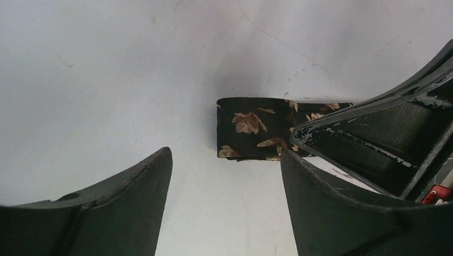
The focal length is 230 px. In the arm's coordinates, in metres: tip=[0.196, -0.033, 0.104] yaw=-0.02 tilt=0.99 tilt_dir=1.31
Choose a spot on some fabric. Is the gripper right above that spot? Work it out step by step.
Fabric: at (258, 121)
Going straight down, the gripper lands at: (192, 151)
Error right in the image ≈ 0.048 m
Error up in the image ≈ 0.028 m
Image right, in the arm's axes = (cos(yaw), sin(yaw)) = (cos(-0.02), sin(-0.02)) = (1.000, -0.020)
Image up, in the arm's axes = (-sin(yaw), cos(yaw)) = (0.020, 1.000)
Move = error right × image right + error up × image up = 0.048 × (1.000, -0.020) + 0.028 × (0.020, 1.000) = (0.049, 0.027) m
Goal = tip + move = (0.196, -0.033) + (0.049, 0.027) = (0.245, -0.006) m
Distance to move = √(0.049² + 0.027²) = 0.056 m
Lined up (within 0.02 m)? 0.056 ≥ 0.02, so no
